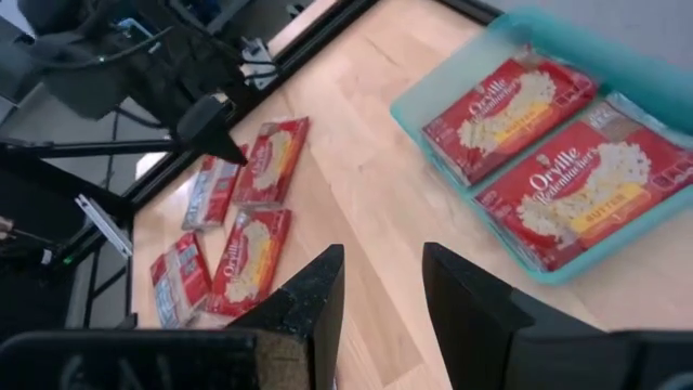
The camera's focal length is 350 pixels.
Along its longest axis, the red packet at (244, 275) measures 5.9 inches.
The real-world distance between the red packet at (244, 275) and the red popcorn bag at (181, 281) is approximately 5.4 inches.
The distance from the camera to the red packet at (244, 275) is 18.6 inches.
